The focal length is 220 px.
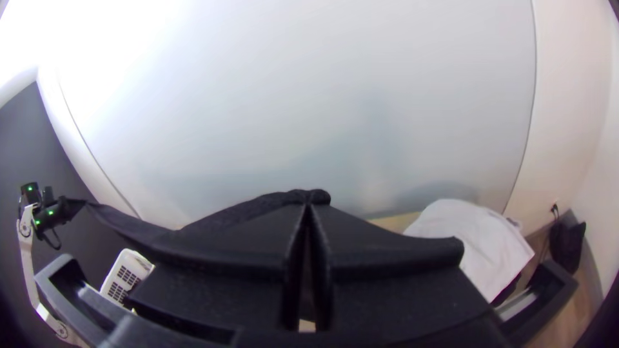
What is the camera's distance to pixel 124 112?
0.570m

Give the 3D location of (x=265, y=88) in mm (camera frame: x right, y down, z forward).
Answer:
(-105, -139, 501)

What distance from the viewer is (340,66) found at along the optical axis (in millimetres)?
457

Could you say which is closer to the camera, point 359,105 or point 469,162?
point 359,105

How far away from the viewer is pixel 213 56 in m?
0.463

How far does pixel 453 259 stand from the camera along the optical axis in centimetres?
3.7

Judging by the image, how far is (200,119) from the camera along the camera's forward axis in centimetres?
56.3

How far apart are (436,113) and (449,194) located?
0.316 meters

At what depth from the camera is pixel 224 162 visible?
0.638m

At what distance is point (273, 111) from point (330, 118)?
0.457ft

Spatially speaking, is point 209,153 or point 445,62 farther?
point 209,153

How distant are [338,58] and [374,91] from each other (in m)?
0.113

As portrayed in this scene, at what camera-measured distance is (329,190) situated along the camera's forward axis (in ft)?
2.146

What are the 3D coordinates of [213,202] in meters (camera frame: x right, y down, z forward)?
(-0.360, 0.204, 0.751)

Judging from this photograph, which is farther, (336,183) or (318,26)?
(336,183)

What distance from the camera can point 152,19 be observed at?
40.2 cm

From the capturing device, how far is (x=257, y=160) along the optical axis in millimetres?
620

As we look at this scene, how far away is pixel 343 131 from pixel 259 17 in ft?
1.102

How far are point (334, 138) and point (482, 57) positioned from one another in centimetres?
44.8

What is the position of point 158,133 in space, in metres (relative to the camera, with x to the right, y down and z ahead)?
(-0.498, -0.048, 0.603)

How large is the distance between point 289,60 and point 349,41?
0.137 m

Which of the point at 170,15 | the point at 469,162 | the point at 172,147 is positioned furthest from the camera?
the point at 172,147

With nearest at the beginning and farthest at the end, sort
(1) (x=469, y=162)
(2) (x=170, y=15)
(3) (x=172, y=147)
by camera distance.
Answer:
(2) (x=170, y=15), (1) (x=469, y=162), (3) (x=172, y=147)
